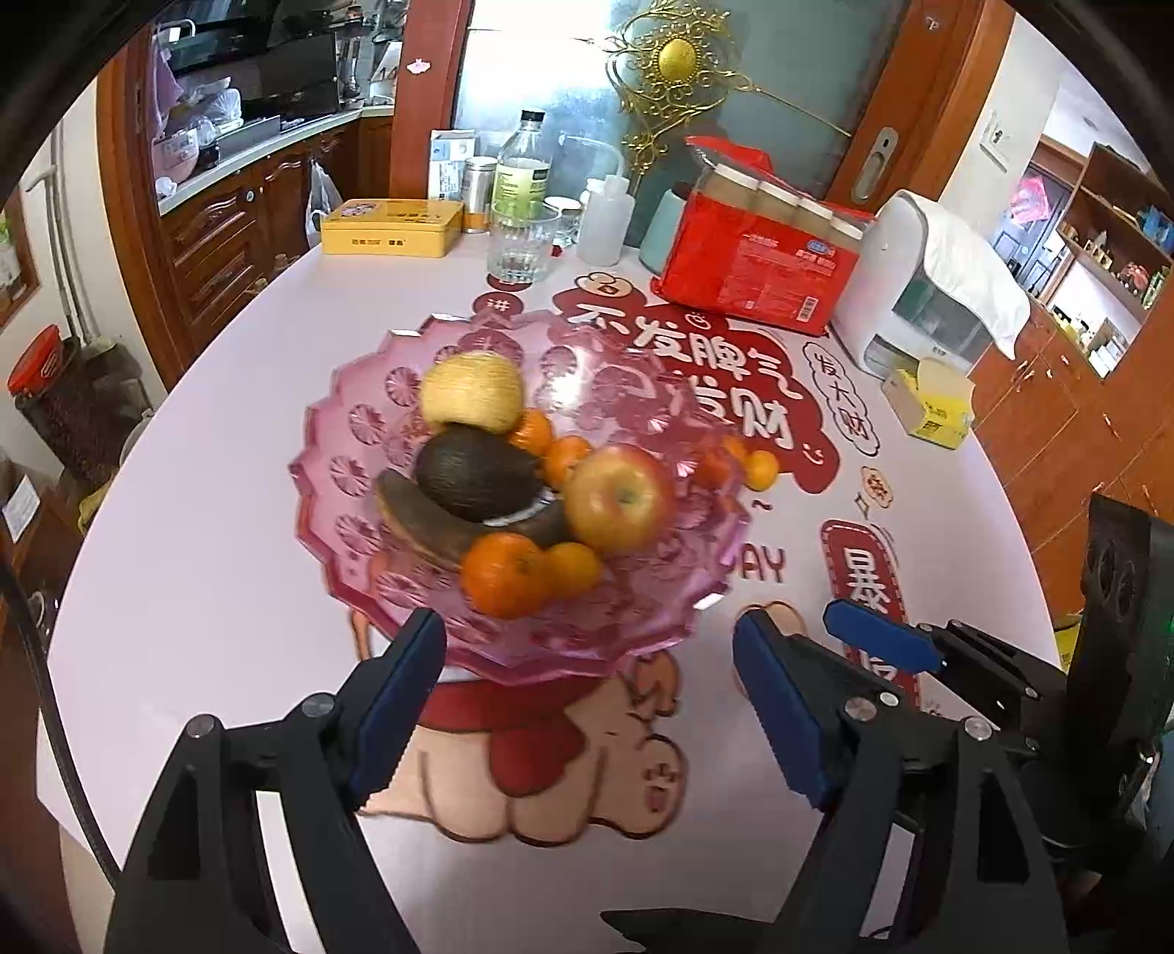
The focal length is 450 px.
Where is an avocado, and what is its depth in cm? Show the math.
Location: (470, 472)
Edge pixels: (426, 442), (526, 506)
Size in pixels = sqrt((526 - 426)^2 + (506 - 442)^2) = 119 px
Real size: about 7.6 cm
Distance = focal length * real size / size in pixels = 450 * 7.6 / 119 = 28.7 cm
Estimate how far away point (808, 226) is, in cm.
46.3
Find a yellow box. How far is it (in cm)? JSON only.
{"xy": [365, 227], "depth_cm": 45.7}
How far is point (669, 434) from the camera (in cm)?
32.9
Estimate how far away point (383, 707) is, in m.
0.077
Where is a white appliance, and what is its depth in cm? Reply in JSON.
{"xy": [894, 319], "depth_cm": 49.6}
